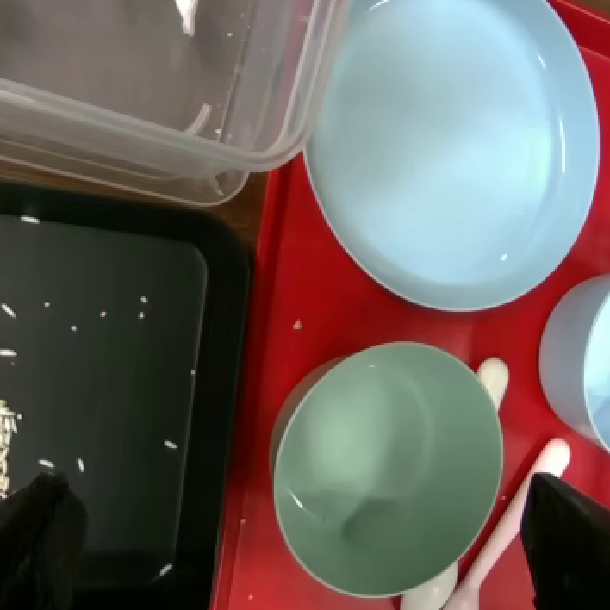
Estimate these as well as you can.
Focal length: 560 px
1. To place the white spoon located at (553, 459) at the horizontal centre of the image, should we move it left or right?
left
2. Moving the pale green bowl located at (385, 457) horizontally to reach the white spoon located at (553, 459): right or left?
right
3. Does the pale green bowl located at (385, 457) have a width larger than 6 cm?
yes
